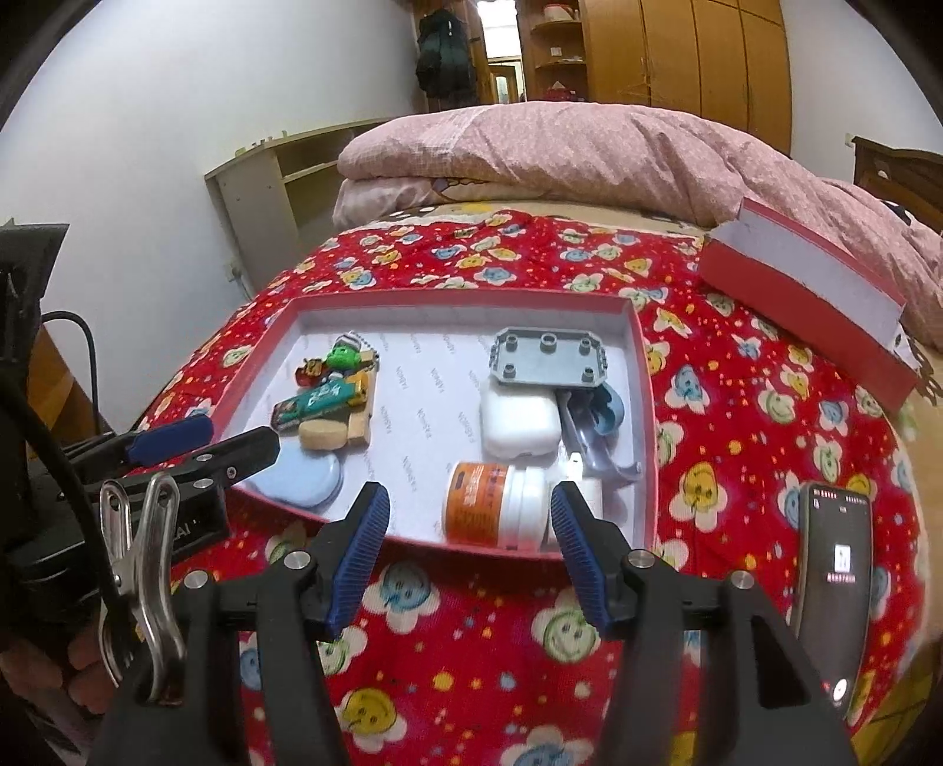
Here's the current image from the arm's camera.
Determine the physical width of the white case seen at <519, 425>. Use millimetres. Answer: 43
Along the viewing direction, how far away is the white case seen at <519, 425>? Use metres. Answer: 0.191
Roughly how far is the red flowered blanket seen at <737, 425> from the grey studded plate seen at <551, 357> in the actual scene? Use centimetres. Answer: 13.4
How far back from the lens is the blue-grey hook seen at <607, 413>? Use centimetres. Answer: 19.3
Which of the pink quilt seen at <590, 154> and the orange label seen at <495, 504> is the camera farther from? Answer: pink quilt
